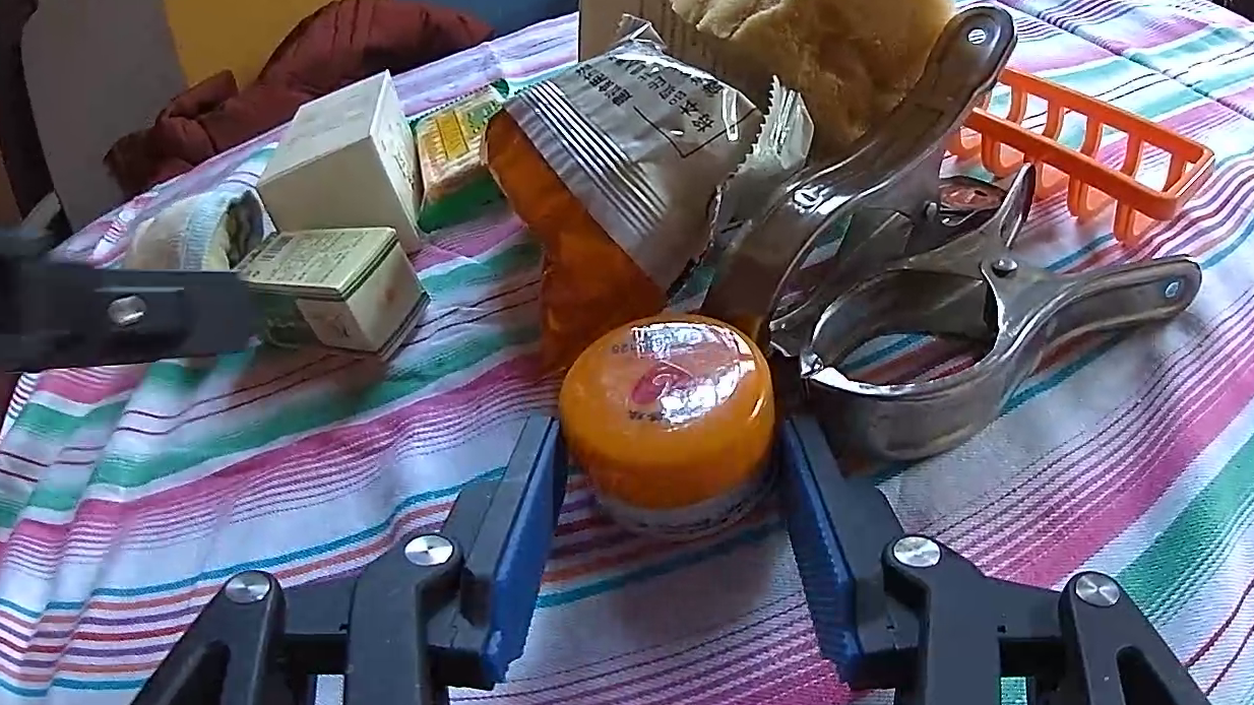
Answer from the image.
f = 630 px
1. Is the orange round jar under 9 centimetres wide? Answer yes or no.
Yes
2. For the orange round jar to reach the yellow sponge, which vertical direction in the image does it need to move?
Up
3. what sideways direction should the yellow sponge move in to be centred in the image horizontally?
Left
